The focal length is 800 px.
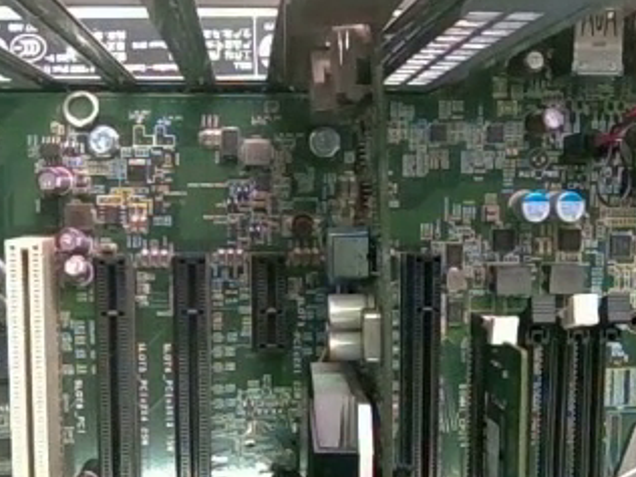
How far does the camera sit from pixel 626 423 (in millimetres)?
224

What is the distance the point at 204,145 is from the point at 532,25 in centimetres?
10.5

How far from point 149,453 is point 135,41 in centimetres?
11.1

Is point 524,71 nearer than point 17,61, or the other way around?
point 17,61

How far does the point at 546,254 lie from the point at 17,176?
0.144 m

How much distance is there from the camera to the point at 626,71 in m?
0.206

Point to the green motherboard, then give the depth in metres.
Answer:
(228, 286), 0.213 metres

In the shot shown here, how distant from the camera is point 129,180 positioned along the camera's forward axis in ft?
0.690

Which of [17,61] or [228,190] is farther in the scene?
[228,190]

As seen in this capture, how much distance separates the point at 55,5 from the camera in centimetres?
12.1

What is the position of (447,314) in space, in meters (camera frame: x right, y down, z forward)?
(0.036, 0.021, 0.218)

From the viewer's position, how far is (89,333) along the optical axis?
0.690 feet

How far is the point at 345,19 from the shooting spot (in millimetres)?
130

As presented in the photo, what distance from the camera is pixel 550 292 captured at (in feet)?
0.716

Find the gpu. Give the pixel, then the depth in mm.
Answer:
(341, 467), 131 mm

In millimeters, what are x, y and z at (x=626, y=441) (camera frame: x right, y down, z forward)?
(88, 58, 225)

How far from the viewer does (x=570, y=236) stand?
8.69 inches
